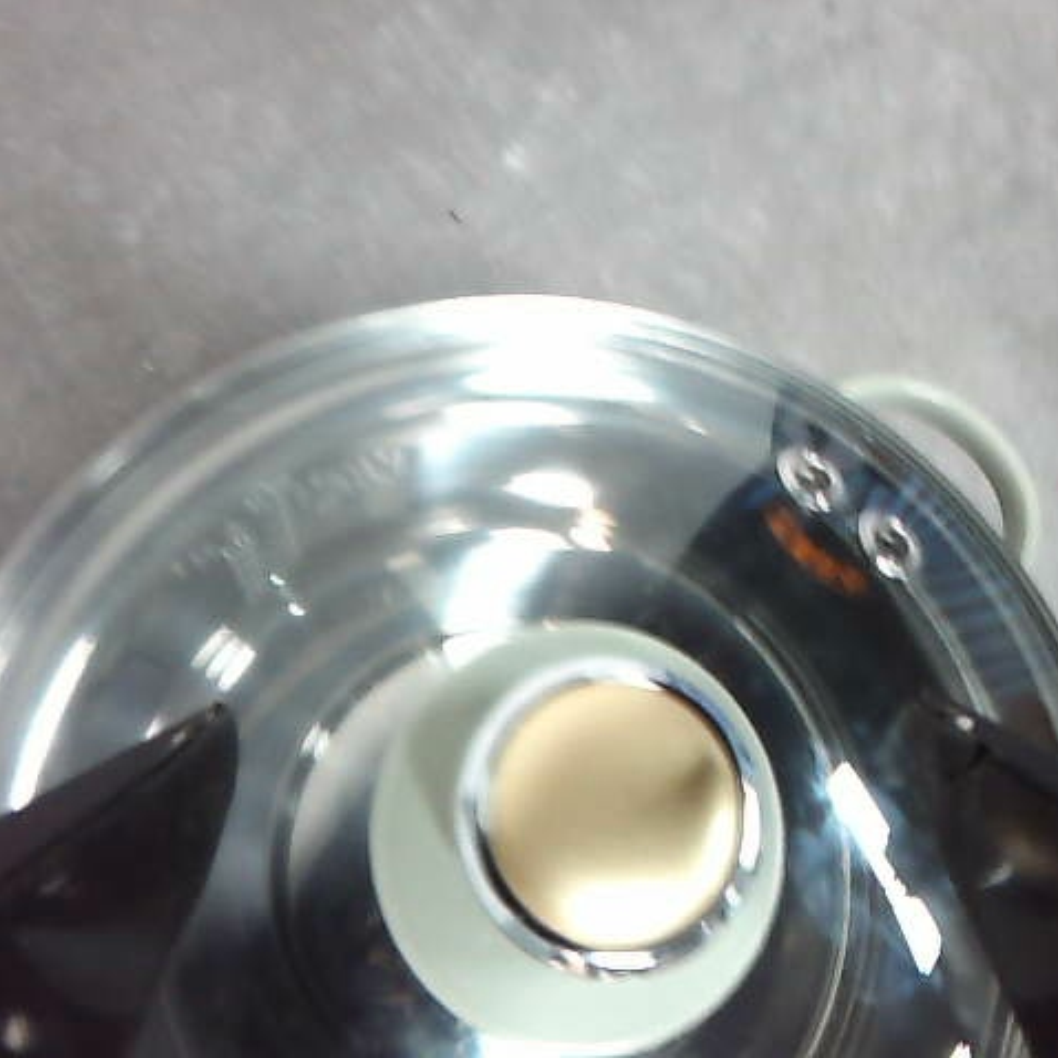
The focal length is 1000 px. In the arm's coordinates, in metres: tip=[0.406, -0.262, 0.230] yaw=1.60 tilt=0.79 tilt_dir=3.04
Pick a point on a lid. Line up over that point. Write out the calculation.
Lid: at (297, 572)
Spot straight below the gripper: (558, 764)
Gap right in the picture ≈ -0.056 m
Gap up in the picture ≈ 0.065 m
Picture right, in the arm's axes = (cos(yaw), sin(yaw)) = (cos(1.60), sin(1.60)) = (-0.029, 1.000)
Picture up, in the arm's axes = (-sin(yaw), cos(yaw)) = (-1.000, -0.029)
Move = gap right · picture right + gap up · picture up = -0.056 · (-0.029, 1.000) + 0.065 · (-1.000, -0.029) = (-0.063, -0.058) m
Goal = tip + move = (0.406, -0.262) + (-0.063, -0.058) = (0.343, -0.320) m
Distance to move = √((-0.063)² + (-0.058)²) = 0.086 m
Lined up before the move (within 0.02 m)? 0.086 ≥ 0.02, so no
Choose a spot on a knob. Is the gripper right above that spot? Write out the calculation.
Knob: at (594, 826)
Spot straight below the gripper: (558, 764)
Gap right in the picture ≈ 0.006 m
Gap up in the picture ≈ -0.009 m
Picture right, in the arm's axes = (cos(yaw), sin(yaw)) = (cos(1.60), sin(1.60)) = (-0.029, 1.000)
Picture up, in the arm's axes = (-sin(yaw), cos(yaw)) = (-1.000, -0.029)
Move = gap right · picture right + gap up · picture up = 0.006 · (-0.029, 1.000) + (-0.009) · (-1.000, -0.029) = (0.009, 0.006) m
Goal = tip + move = (0.406, -0.262) + (0.009, 0.006) = (0.415, -0.256) m
Distance to move = √(0.009² + 0.006²) = 0.011 m
Lined up (within 0.02 m)? 0.011 < 0.02, so yes
